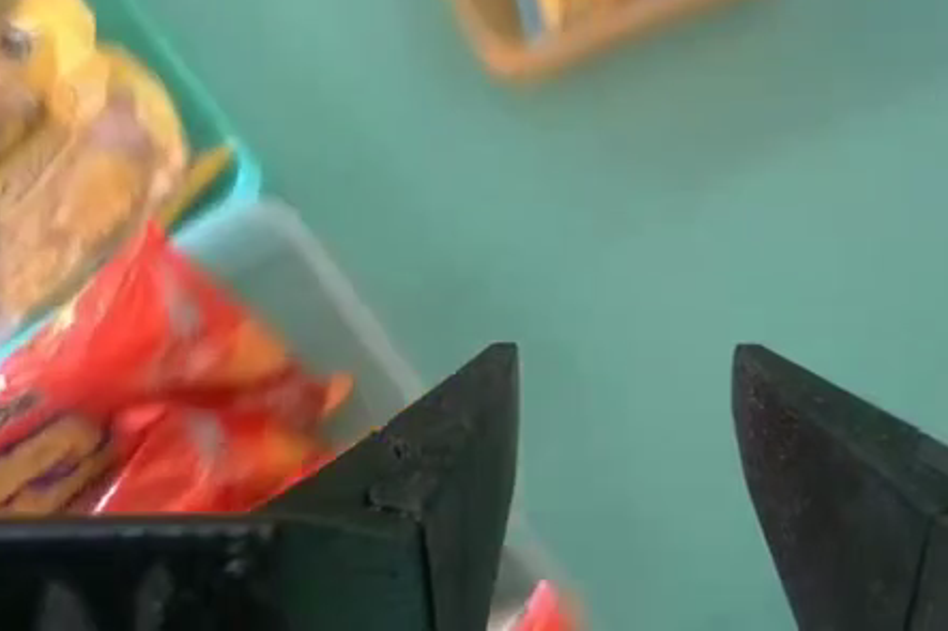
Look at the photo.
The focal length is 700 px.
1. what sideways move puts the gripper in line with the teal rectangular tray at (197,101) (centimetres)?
17.1 cm to the left.
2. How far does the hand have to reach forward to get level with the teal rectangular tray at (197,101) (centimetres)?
20.9 cm.
